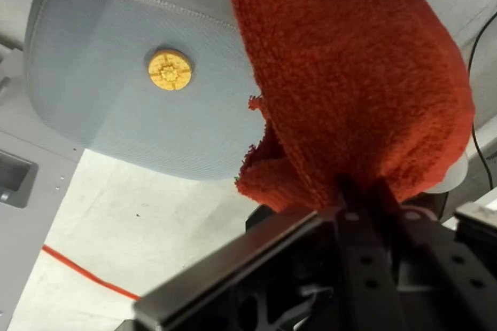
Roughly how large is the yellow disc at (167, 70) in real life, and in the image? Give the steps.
Actual size ≈ 7.2 cm
Opposite edges: (148, 70), (191, 70)
Apparent size = 191 - 148 = 43 px
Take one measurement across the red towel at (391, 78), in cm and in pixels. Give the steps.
Actual size ≈ 8.9 cm
Opposite edges: (260, 89), (466, 73)
Apparent size = √((466 - 260)² + (89 - 73)²) = 207 px
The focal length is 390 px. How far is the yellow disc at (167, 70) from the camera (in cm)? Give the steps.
Depth = focal length × actual size / apparent size = 390 × 7.2 / 43 = 65.3 cm
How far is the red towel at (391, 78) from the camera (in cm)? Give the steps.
Depth = focal length × actual size / apparent size = 390 × 8.9 / 207 = 16.8 cm
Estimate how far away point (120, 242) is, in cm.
170.8
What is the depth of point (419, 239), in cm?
11.7
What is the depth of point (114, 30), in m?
0.637
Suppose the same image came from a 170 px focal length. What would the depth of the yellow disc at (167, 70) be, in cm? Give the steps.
Depth = focal length × actual size / apparent size = 170 × 7.2 / 43 = 28.5 cm
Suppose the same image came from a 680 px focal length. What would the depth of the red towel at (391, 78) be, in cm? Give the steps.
Depth = focal length × actual size / apparent size = 680 × 8.9 / 207 = 29.2 cm
